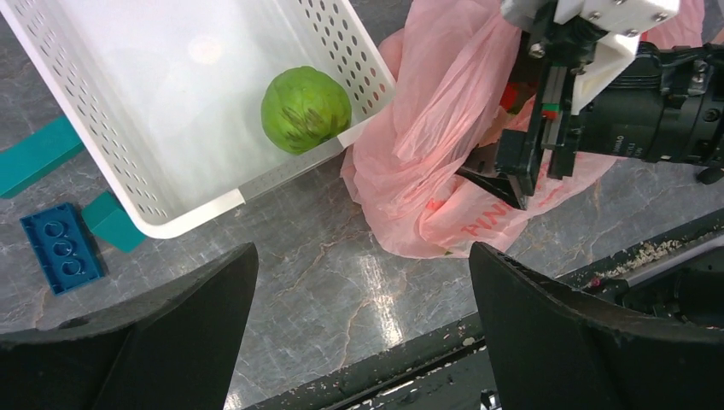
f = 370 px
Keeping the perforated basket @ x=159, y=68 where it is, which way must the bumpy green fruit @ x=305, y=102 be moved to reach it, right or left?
left
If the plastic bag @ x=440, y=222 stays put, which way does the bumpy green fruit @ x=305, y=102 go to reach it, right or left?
right
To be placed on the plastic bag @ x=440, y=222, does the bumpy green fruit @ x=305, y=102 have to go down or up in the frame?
down
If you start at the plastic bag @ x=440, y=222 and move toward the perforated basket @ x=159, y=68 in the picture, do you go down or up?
up
